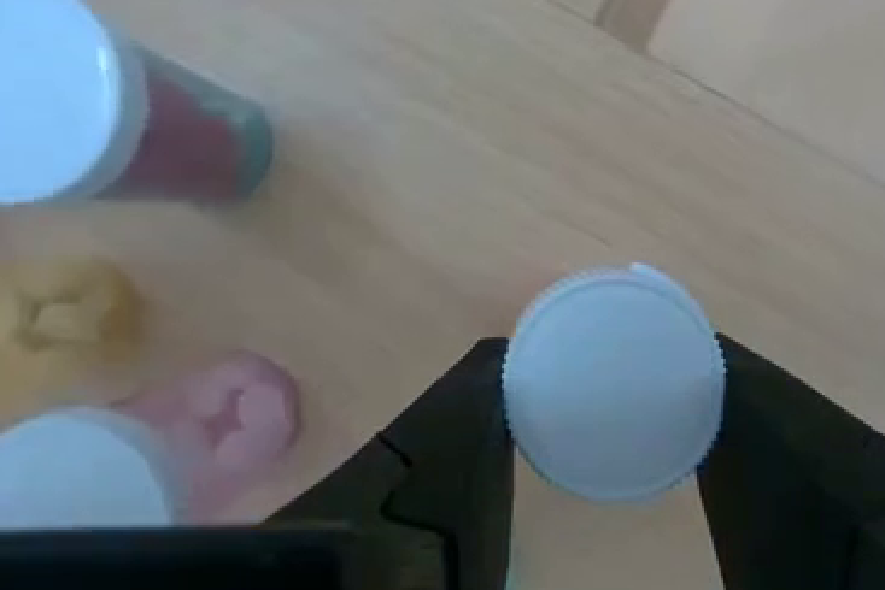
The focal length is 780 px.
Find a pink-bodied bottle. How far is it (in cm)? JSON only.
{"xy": [13, 95], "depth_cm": 8.6}
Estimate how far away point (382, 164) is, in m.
0.148
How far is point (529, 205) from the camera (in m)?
0.149
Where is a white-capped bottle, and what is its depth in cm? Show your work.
Pixel: (613, 384)
Edge pixels: (606, 267), (621, 500)
Size in pixels = sqrt((621 - 606)**2 + (500 - 267)**2) = 233 px
Real size ~ 2.7 cm
Distance from the camera = focal length * real size / size in pixels = 780 * 2.7 / 233 = 9.0 cm
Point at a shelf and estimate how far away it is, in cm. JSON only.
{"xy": [471, 114], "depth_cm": 14.8}
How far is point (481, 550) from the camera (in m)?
0.072
